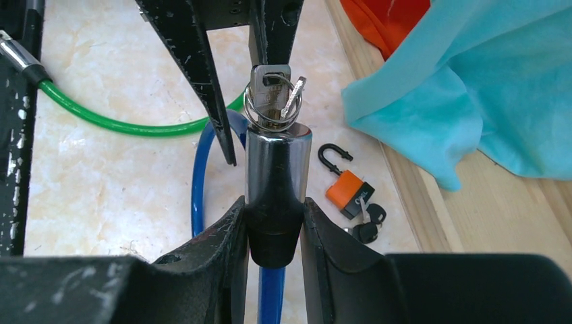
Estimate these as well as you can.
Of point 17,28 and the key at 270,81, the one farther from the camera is point 17,28.
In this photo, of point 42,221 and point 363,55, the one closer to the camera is point 42,221.
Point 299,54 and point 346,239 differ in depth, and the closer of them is point 346,239.
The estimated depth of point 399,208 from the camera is thirty-six centimetres.
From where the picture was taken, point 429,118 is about thirty-four centimetres away.
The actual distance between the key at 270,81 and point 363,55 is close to thirty-three centimetres.
